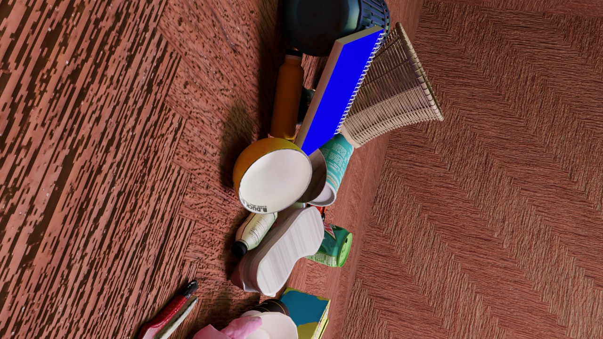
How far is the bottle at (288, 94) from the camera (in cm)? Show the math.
Edges: (294, 50), (282, 138)
True span ≈ 14.8 cm
Apparent span = √((294 - 282)² + (138 - 50)²) = 89 px
Focal length ≈ 430 px
Depth = focal length · true span / apparent span = 430 · 14.8 / 89 = 71.5 cm
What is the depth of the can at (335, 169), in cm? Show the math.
Edges: (341, 133), (314, 206)
True span ≈ 17.1 cm
Apparent span = √((341 - 314)² + (206 - 133)²) = 78 px
Depth = focal length · true span / apparent span = 430 · 17.1 / 78 = 94.3 cm
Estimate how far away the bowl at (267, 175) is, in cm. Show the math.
Edges: (232, 175), (311, 175)
True span ≈ 11.7 cm
Apparent span = 311 - 232 = 79 px
Depth = focal length · true span / apparent span = 430 · 11.7 / 79 = 63.7 cm
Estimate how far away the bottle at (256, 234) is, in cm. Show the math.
Edges: (269, 213), (238, 257)
True span ≈ 8.7 cm
Apparent span = √((269 - 238)² + (257 - 213)²) = 54 px
Depth = focal length · true span / apparent span = 430 · 8.7 / 54 = 69.3 cm
